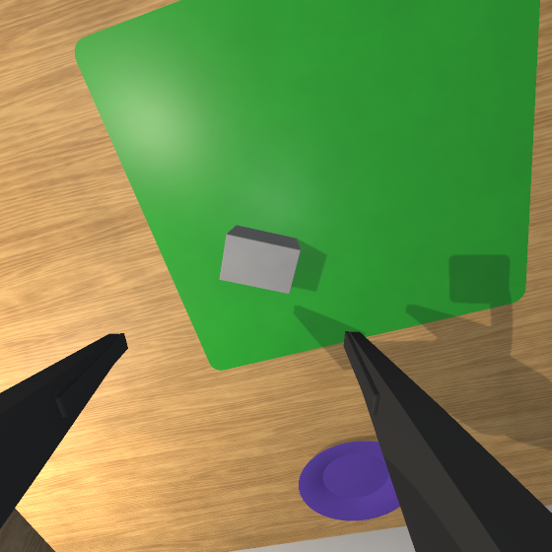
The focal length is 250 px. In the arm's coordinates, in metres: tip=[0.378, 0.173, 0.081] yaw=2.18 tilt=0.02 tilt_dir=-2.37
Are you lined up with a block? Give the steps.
Block: at (259, 259)
Going straight down, the gripper lands at: (254, 268)
Offset right in the picture: about 0.004 m
Offset up in the picture: about 0.008 m
Picture right, in the arm's axes = (cos(yaw), sin(yaw)) = (cos(2.18), sin(2.18)) = (-0.572, 0.820)
Picture up, in the arm's axes = (-sin(yaw), cos(yaw)) = (-0.820, -0.572)
Move = offset right * picture right + offset up * picture up = 0.004 * (-0.572, 0.820) + 0.008 * (-0.820, -0.572) = (-0.009, -0.001) m
New position = tip + move = (0.378, 0.173) + (-0.009, -0.001) = (0.369, 0.172) m
Length of the move = sqrt((-0.009)^2 + (-0.001)^2) = 0.009 m
Lined up (within 0.02 m)? 0.009 < 0.02, so yes
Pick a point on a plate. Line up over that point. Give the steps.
Plate: at (349, 482)
Going straight down, the gripper lands at: (254, 268)
Offset right in the picture: about 0.133 m
Offset up in the picture: about -0.369 m
Picture right, in the arm's axes = (cos(yaw), sin(yaw)) = (cos(2.18), sin(2.18)) = (-0.572, 0.820)
Picture up, in the arm's axes = (-sin(yaw), cos(yaw)) = (-0.820, -0.572)
Move = offset right * picture right + offset up * picture up = 0.133 * (-0.572, 0.820) + (-0.369) * (-0.820, -0.572) = (0.227, 0.320) m
New position = tip + move = (0.378, 0.173) + (0.227, 0.320) = (0.605, 0.493) m
Length of the move = sqrt(0.227^2 + 0.320^2) = 0.392 m
Lined up before moving (within 0.02 m)? 0.392 >= 0.02, so no
